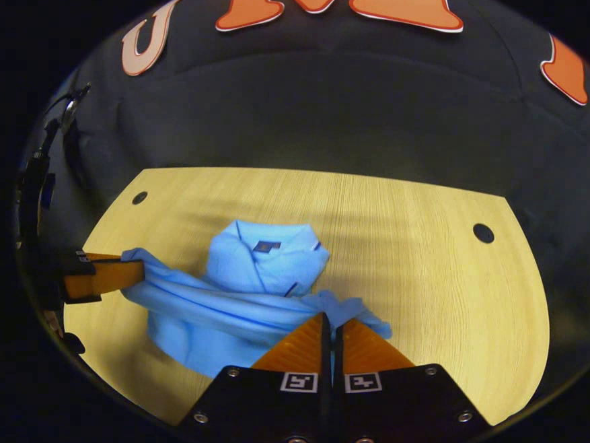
Q: distance between point (257, 176) and point (352, 379)? Answer in mm. A rough figure will do. Leave out the unit.
=> 485
Tell me how far it is between point (374, 291) and point (281, 168). Answer in mm. A rough figure will do. Leave out the unit.
=> 363
Compute the depth of point (374, 291) in camera coordinates. Answer in mm. A rough figure will do. Leave out the unit.
=> 262
What distance is point (419, 165) from the camera at? Answer in mm. A rough figure will do. Leave out the unit.
=> 378
I'd like the distance from the camera to point (414, 272). Answer in mm. A rough figure will do. Leave out the unit.
=> 271
Which of the two, point (281, 168) or point (309, 132), is further from the camera?
=> point (281, 168)
Depth to point (352, 379), please. Answer in mm. A rough figure will do. Leave out the unit.
=> 62
